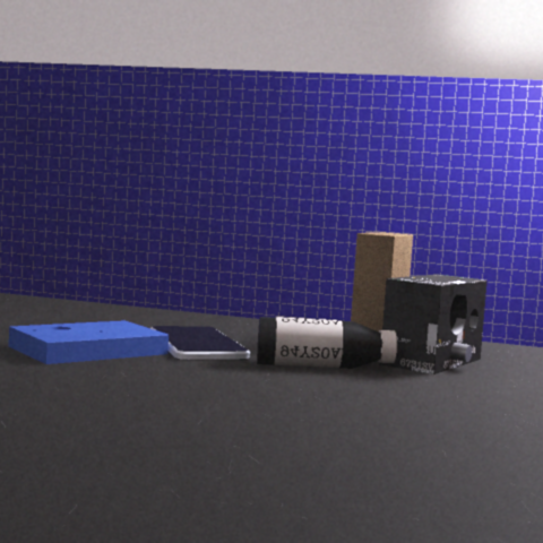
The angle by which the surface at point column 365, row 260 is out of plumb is 0 deg.
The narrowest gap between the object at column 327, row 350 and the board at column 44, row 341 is 82 millimetres.
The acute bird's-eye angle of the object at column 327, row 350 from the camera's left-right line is 2 deg.
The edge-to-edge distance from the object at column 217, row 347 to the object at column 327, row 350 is 8 millimetres.
